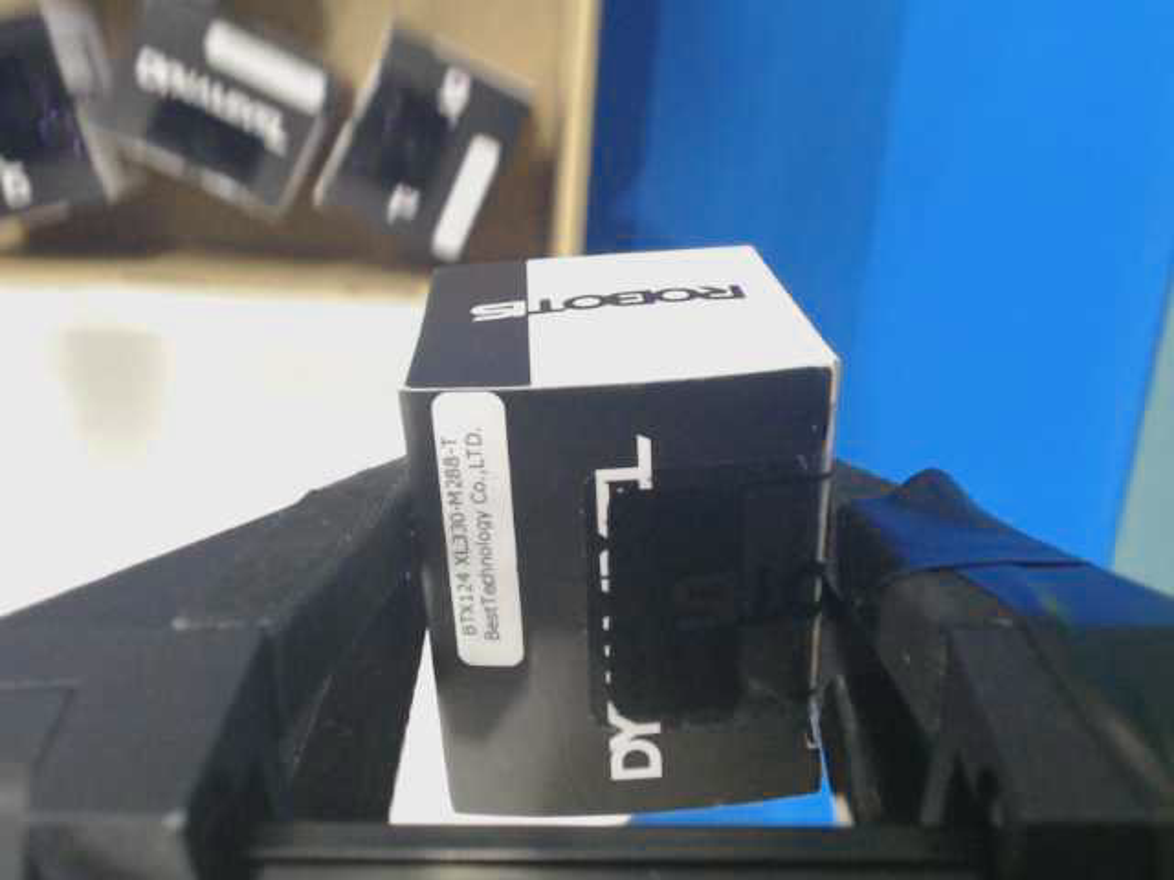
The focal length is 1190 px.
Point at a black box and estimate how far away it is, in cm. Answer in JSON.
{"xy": [617, 417], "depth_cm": 12.2}
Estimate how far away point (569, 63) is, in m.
0.367
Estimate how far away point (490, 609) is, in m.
0.131
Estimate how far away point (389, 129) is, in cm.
35.8
